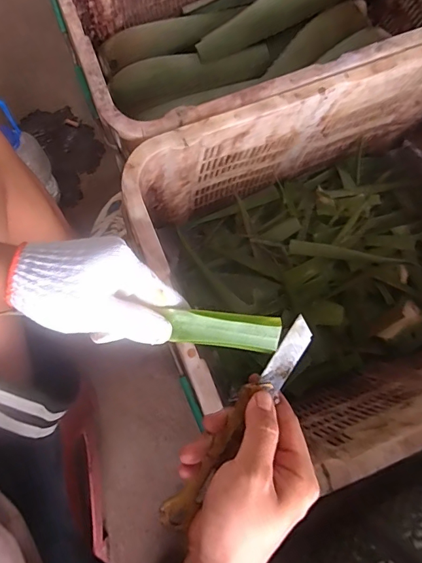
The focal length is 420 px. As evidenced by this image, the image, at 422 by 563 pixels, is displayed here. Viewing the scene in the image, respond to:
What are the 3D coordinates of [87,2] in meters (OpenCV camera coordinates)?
(-0.259, -0.588, 0.811)

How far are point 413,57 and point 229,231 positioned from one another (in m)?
0.433

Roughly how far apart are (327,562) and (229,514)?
0.287m

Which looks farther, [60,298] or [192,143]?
[192,143]

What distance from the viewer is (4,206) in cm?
44.3

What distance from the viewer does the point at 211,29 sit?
92.3 centimetres

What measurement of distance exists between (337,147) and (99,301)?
721 mm

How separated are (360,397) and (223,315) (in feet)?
1.640

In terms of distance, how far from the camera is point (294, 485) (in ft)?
1.006

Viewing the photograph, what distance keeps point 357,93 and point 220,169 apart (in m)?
0.239

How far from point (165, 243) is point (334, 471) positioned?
431mm

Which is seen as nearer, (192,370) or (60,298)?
(60,298)

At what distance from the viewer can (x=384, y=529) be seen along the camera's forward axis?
1.667 feet

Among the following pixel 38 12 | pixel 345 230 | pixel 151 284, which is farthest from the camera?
pixel 38 12

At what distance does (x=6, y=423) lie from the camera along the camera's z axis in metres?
0.434

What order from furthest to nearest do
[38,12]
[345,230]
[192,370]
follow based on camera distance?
[38,12], [345,230], [192,370]

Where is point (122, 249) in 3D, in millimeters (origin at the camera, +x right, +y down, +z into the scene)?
(-67, -25, 308)

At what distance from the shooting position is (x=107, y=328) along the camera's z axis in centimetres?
31.6

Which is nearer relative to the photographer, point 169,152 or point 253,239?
point 169,152

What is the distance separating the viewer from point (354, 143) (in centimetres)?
88.6

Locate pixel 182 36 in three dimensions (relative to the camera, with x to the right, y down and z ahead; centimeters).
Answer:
(-6.6, -56.5, 91.7)

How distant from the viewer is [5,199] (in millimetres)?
449

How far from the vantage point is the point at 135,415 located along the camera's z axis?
33.13 inches
